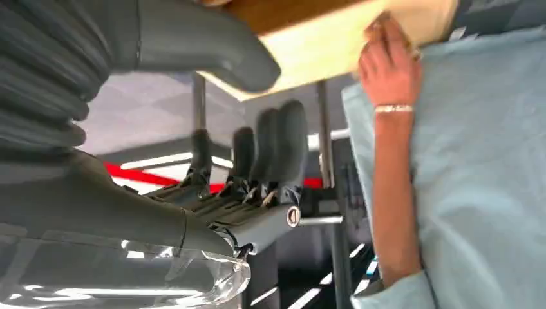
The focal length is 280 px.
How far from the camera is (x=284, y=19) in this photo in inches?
9.01

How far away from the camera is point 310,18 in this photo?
219 millimetres

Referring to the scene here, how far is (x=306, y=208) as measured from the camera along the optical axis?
109.1cm
